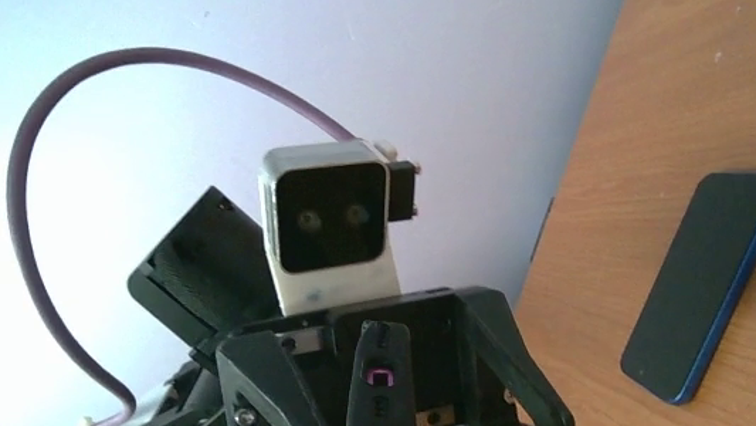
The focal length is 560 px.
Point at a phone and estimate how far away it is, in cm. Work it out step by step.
Position in the image: (734, 206)
Opposite edges: (651, 391), (751, 172)
Span in the image = √((751 - 651)² + (391 - 172)²) = 241 px
Real span ≈ 14.6 cm
Depth = focal length · real span / span in the image = 560 · 14.6 / 241 = 33.9 cm
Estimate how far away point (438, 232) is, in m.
0.720
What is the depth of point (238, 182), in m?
0.690
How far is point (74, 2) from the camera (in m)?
0.644
